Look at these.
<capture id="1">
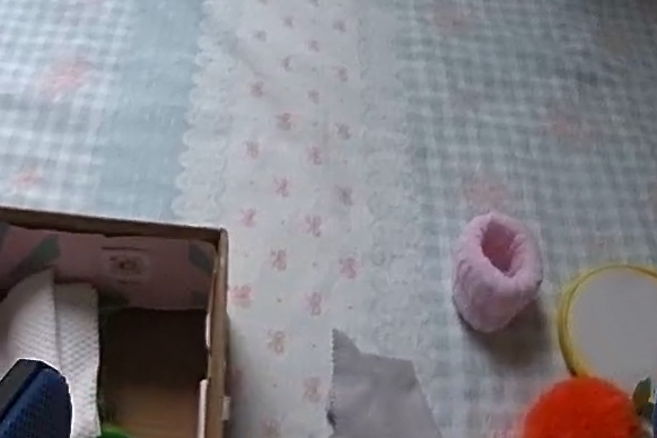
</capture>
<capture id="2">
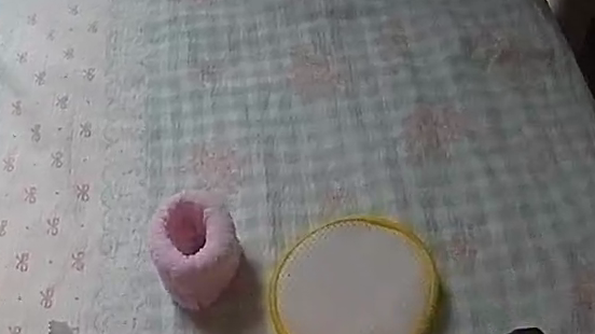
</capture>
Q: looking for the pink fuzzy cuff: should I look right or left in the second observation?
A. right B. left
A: B
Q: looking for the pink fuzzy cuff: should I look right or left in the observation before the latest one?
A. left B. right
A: B
